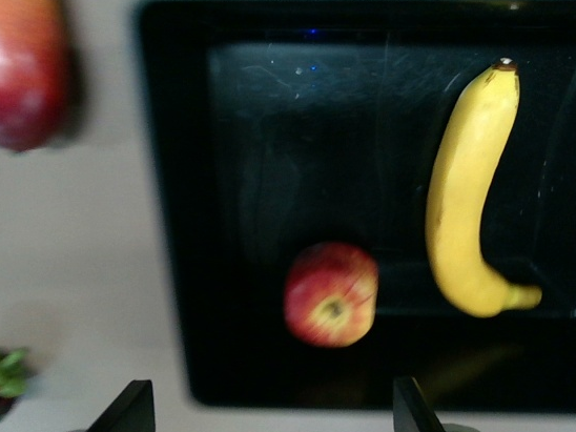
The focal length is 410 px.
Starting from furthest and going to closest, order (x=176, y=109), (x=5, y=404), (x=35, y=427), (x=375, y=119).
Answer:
(x=35, y=427)
(x=5, y=404)
(x=375, y=119)
(x=176, y=109)

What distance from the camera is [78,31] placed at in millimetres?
278

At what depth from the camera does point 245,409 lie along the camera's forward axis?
0.863 ft

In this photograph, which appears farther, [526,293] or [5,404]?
[5,404]

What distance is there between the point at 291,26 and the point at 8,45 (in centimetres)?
16.1

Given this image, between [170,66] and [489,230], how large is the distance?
257mm

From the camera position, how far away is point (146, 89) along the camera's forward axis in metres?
0.20

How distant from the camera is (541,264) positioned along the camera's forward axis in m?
0.32

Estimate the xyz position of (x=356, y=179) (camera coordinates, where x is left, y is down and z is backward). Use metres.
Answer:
(-0.052, -0.027, -0.305)

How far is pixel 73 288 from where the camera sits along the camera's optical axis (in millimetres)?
359

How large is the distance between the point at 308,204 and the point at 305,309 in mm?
83

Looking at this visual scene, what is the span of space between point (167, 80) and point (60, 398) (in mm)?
365

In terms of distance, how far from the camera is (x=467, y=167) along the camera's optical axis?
0.26m

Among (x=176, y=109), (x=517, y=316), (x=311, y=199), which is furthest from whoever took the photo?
(x=517, y=316)

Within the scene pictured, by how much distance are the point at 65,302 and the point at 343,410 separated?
0.861ft

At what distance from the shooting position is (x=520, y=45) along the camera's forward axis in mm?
264

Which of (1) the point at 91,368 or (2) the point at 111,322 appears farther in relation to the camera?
(1) the point at 91,368

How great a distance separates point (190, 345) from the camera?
0.26 m

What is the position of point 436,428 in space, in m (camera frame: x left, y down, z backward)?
(-0.042, 0.061, -0.112)

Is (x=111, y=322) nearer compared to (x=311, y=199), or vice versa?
(x=311, y=199)

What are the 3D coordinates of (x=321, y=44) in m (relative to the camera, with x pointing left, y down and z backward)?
(-0.022, -0.112, -0.271)

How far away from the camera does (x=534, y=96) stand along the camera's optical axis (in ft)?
0.90

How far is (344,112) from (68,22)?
19.2 cm
